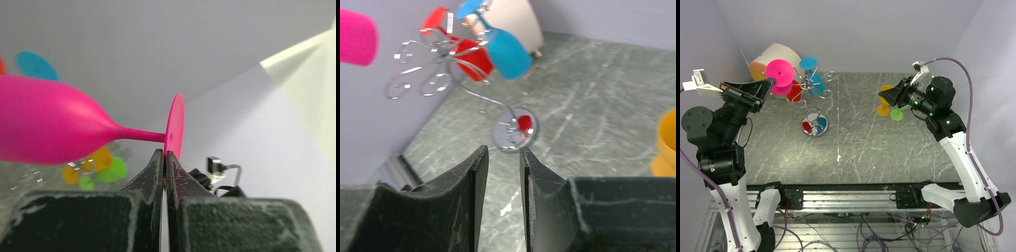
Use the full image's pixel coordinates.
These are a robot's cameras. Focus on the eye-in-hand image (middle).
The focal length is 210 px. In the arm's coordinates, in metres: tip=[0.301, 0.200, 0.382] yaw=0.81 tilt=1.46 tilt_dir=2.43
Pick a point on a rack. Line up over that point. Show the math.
Rack: at (513, 130)
Where the gripper would land: (584, 218)
Offset right in the image ≈ -0.153 m
Offset up in the image ≈ 0.240 m
Image right, in the arm's axes = (cos(yaw), sin(yaw)) = (cos(0.81), sin(0.81)) = (0.689, 0.724)
Image up, in the arm's axes = (-sin(yaw), cos(yaw)) = (-0.724, 0.689)
Move = offset right × image right + offset up × image up = -0.153 × (0.689, 0.724) + 0.240 × (-0.724, 0.689) = (-0.279, 0.055) m
Goal = tip + move = (0.301, 0.200) + (-0.279, 0.055) = (0.022, 0.255) m
Distance to move = √((-0.279)² + 0.055²) = 0.284 m
Lined up to begin with (within 0.02 m)? 0.284 ≥ 0.02, so no
